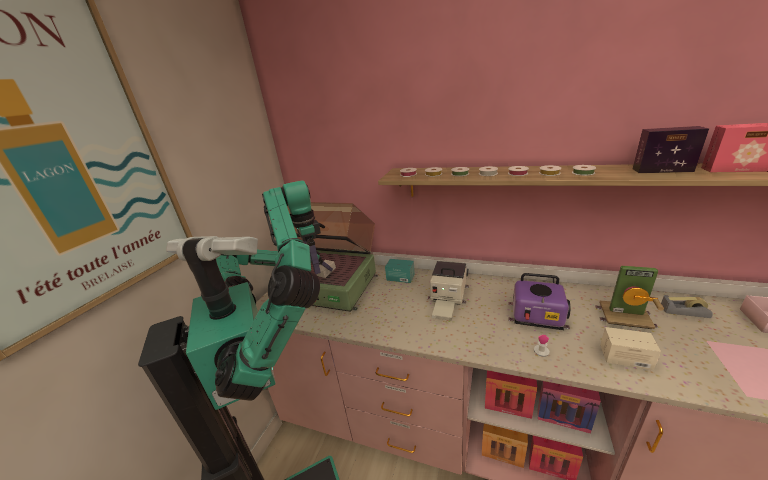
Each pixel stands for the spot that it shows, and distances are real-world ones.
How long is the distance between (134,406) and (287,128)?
4.636ft

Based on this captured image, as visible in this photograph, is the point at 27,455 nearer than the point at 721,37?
Yes

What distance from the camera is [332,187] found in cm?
180.7

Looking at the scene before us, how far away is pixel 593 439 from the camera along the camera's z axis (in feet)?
4.24

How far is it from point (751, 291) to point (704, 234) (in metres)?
0.31

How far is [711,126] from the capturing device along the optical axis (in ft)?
3.79

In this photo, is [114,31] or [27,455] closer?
[27,455]

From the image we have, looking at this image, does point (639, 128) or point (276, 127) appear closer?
point (639, 128)

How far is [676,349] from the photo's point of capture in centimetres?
115.3

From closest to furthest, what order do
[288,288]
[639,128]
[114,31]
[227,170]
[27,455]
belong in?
[288,288] < [27,455] < [114,31] < [639,128] < [227,170]

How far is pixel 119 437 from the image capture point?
1.13 meters

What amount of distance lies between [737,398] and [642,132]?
3.010 feet

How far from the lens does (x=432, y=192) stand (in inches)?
63.90

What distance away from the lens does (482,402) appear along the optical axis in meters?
1.49

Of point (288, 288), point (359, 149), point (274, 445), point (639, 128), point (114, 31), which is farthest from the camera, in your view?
point (274, 445)

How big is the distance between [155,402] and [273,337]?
978 millimetres

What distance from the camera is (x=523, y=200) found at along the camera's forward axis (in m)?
1.49

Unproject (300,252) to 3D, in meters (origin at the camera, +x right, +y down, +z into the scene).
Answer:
(-0.193, 0.029, 0.728)

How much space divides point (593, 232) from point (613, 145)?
39.4 cm

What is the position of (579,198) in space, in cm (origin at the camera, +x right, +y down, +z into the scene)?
(87.7, -18.6, 140.9)

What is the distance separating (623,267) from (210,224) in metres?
1.75

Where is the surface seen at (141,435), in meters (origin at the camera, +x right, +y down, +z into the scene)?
(-0.928, 0.749, 1.203)

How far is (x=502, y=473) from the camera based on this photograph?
1.55 meters
